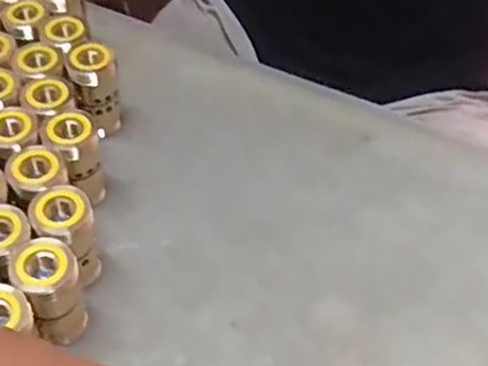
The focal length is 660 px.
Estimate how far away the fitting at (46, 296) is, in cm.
41.7
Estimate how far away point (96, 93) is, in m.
0.509
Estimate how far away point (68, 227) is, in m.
0.423
